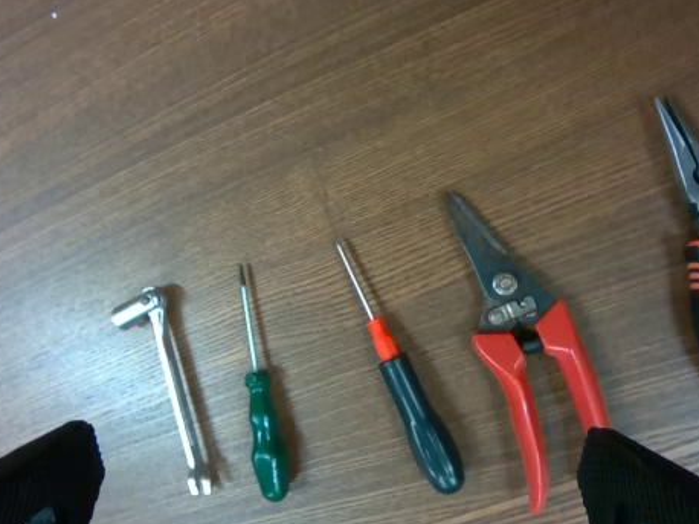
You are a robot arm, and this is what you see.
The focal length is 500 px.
Fill the blank with right or left so the sentence is incorrect for the camera view: 'The gripper is not to the ___ of the red-and-black screwdriver at <429, 437>.'
[A] left [B] right
A
If this photo were rotated 90 degrees clockwise, would the green screwdriver at <270, 454> be above or below the red-and-black screwdriver at <429, 437>?
[A] above [B] below
A
